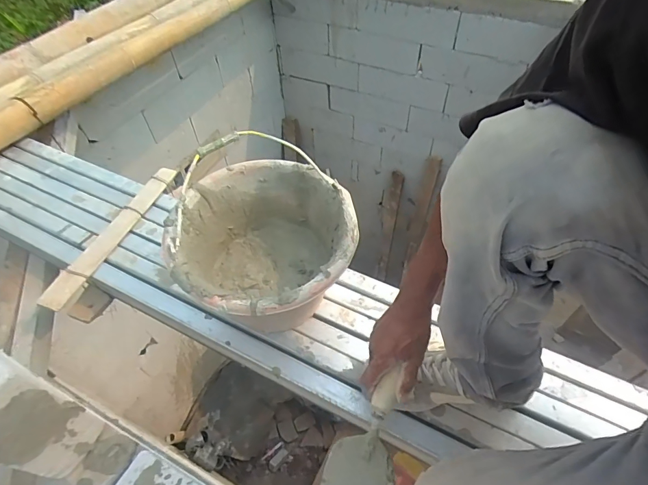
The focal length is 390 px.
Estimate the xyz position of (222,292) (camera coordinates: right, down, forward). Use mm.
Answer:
(-134, 66, 525)

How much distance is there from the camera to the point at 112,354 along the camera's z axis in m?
2.327

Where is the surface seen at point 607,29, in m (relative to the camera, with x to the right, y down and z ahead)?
(0.153, -0.115, 0.209)

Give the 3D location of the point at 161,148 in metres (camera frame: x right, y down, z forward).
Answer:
(-0.851, -0.491, 2.091)

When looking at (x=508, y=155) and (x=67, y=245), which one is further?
(x=67, y=245)

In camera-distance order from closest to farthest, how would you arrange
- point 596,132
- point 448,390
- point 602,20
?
point 602,20 < point 596,132 < point 448,390

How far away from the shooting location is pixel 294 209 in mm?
722

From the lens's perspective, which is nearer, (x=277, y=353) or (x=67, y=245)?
(x=277, y=353)

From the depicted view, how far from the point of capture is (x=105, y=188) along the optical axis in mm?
921

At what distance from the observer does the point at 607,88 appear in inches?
9.05

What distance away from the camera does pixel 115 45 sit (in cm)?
116.5

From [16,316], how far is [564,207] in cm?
96.6

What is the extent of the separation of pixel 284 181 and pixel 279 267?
152mm

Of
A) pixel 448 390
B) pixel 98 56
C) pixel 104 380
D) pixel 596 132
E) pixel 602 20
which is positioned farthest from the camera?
pixel 104 380

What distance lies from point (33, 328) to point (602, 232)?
0.950 meters

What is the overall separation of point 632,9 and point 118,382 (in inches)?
112.01

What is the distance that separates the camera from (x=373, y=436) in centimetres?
52.7

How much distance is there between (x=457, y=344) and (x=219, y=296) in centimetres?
30.2

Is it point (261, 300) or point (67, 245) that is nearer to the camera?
point (261, 300)

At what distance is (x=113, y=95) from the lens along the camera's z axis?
1.644m

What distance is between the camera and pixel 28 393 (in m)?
0.395

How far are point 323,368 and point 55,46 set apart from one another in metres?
1.162

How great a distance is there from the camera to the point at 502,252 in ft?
0.925
